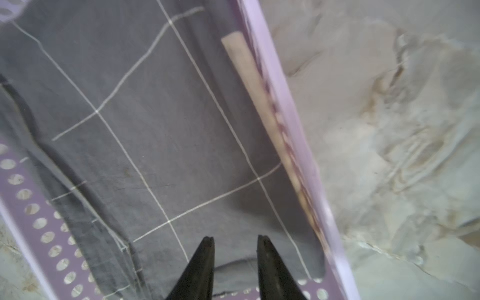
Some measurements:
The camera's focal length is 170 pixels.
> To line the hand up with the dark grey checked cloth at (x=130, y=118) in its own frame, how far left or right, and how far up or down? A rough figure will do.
Left by 7 centimeters and up by 6 centimeters.
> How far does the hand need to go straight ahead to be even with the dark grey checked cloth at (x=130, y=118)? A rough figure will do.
4 centimeters.
